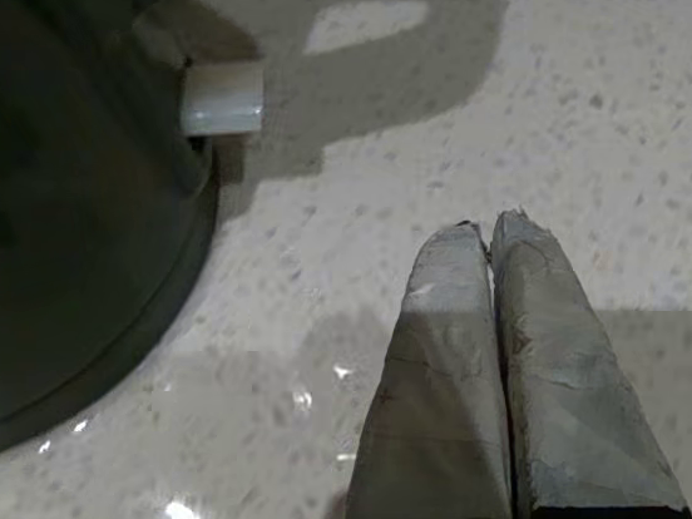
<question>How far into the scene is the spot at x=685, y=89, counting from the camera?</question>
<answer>The camera is 22.4cm from the spot at x=685, y=89.</answer>
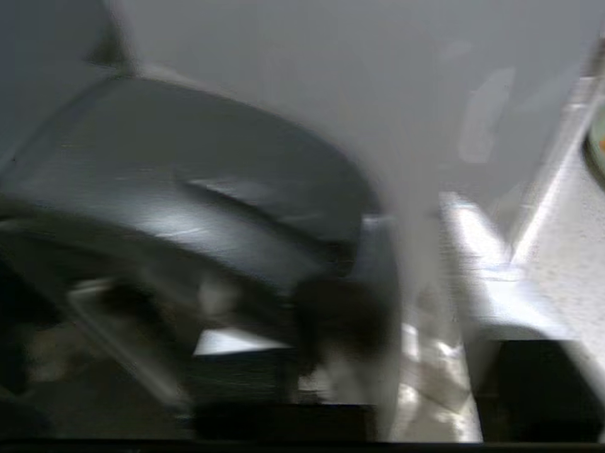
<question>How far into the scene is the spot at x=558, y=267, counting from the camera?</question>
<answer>The camera is 29.6cm from the spot at x=558, y=267.</answer>
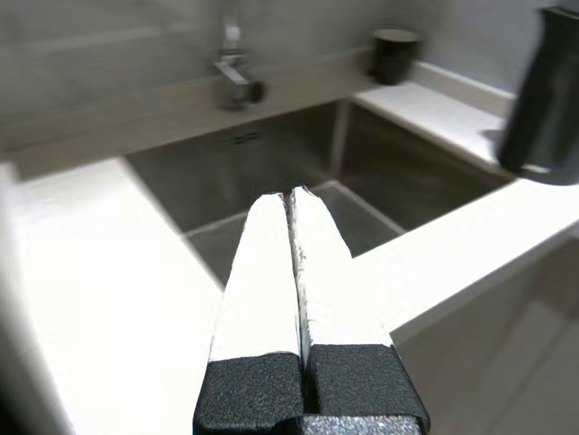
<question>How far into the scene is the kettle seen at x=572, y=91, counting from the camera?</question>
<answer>The camera is 62.7cm from the kettle seen at x=572, y=91.</answer>
